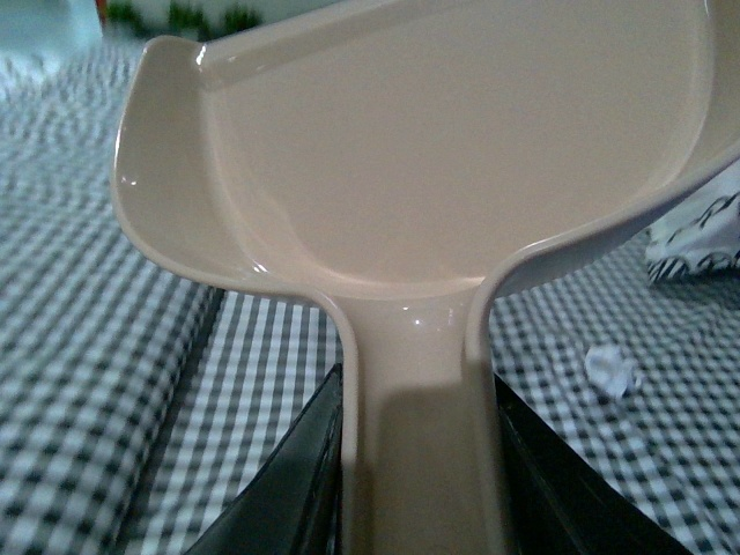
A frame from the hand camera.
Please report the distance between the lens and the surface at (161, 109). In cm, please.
~20 cm.
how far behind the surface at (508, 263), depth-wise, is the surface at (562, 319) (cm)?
~52 cm.
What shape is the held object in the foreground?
It has a wide, shallow scoop with raised sides that narrows into a straight handle.
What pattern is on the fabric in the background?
The fabric has a small checked pattern of dark and light squares.
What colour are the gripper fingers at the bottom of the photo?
Black
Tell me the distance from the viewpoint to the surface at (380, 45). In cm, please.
~20 cm.
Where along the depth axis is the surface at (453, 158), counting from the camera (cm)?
~17 cm.
